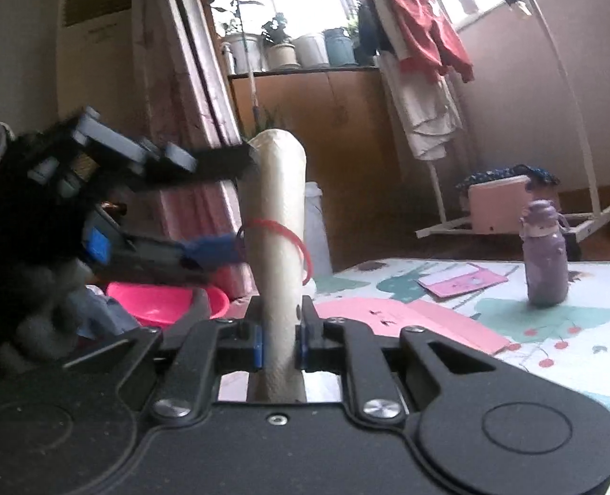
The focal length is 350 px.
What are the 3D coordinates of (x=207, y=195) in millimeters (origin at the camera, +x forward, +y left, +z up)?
(973, 277, 146)

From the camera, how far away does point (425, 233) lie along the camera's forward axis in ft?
4.89

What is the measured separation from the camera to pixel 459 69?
127.4cm

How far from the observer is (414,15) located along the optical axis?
1157 millimetres

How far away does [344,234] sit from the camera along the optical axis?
1.68 meters

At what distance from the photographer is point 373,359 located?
0.08m

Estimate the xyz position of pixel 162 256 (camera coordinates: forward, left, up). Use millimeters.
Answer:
(201, 86, -7)

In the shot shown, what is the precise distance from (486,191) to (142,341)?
118.8cm

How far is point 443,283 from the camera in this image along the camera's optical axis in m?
0.86

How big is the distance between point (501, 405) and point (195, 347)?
0.07 meters

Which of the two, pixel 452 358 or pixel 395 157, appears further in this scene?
pixel 395 157

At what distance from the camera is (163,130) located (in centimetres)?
99.3

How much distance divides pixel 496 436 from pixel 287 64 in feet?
6.24

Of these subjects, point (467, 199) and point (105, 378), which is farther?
point (467, 199)

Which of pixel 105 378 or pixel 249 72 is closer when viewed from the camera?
pixel 105 378

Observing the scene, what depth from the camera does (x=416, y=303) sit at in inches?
31.34

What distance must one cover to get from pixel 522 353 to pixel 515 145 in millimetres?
1312
